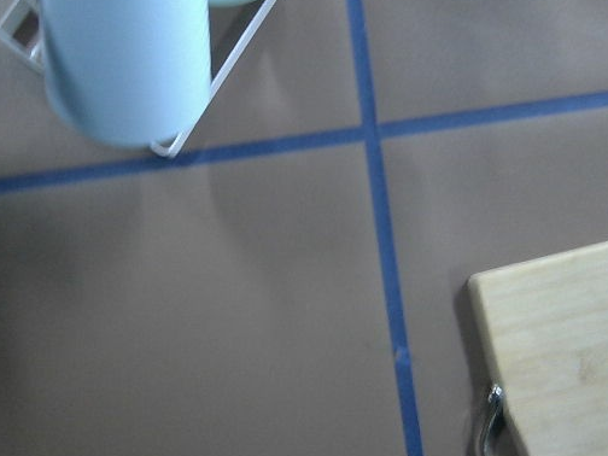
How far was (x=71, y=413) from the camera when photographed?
319 mm

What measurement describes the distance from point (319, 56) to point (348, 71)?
0.065 feet

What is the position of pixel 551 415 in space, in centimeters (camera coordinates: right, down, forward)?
(13.6, 10.3, 31.3)

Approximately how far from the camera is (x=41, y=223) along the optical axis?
1.071 feet

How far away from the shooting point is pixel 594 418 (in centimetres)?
31.4

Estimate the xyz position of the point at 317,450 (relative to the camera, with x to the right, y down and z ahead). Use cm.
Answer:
(0.8, 12.9, 32.3)

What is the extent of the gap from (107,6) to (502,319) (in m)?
0.251

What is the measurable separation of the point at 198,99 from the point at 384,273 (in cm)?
15.2

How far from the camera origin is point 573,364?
31.5 centimetres

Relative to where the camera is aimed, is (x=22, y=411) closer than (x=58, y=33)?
No

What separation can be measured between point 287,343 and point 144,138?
15.1cm

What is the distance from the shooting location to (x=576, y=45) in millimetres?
342

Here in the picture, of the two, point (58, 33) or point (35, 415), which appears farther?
point (35, 415)

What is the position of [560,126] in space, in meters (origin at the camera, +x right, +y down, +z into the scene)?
(0.151, -0.060, 0.339)

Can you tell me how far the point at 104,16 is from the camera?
0.195 metres

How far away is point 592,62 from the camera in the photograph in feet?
1.121

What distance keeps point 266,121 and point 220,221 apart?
6.6 cm

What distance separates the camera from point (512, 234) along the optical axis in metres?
0.334

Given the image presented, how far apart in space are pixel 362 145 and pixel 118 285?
0.166 metres

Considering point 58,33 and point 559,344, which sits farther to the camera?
point 559,344

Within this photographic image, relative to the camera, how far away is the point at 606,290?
1.046 feet
